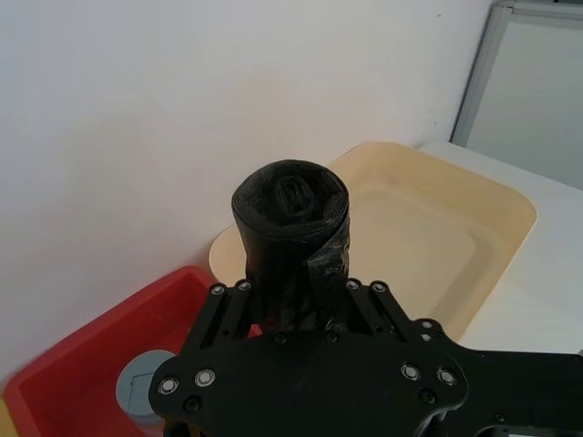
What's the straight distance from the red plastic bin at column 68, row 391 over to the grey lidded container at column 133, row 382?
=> I get 10.0 centimeters.
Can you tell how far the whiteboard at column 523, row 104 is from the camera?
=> It's about 62.3 centimeters away.
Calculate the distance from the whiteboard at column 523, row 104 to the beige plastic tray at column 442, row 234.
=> ~31.9 centimeters
